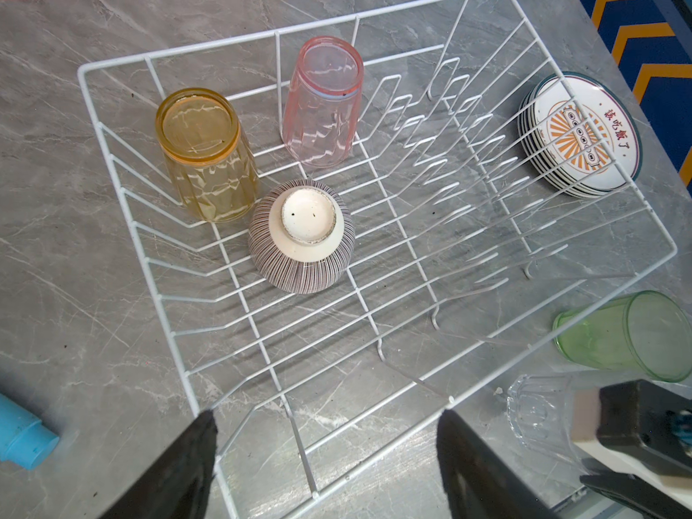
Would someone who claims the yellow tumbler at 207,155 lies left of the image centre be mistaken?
no
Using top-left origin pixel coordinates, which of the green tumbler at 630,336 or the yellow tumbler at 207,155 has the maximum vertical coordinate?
the green tumbler
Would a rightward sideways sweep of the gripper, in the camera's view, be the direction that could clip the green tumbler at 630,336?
yes
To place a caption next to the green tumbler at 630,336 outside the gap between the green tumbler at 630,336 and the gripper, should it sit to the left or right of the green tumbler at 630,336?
right
